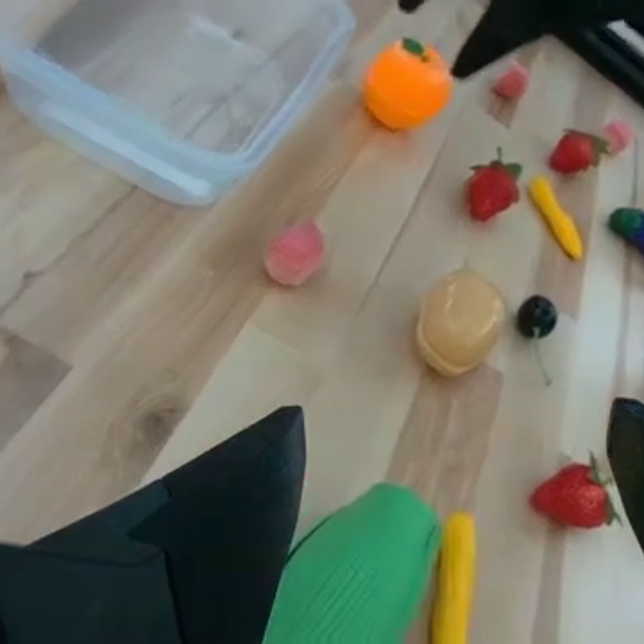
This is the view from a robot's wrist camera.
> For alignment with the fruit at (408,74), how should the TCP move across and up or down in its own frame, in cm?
0.6 left / 8.1 up
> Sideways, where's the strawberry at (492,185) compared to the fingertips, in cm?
4.7 right
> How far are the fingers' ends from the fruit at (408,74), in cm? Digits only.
30.1
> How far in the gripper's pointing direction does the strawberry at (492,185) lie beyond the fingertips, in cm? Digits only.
28.3
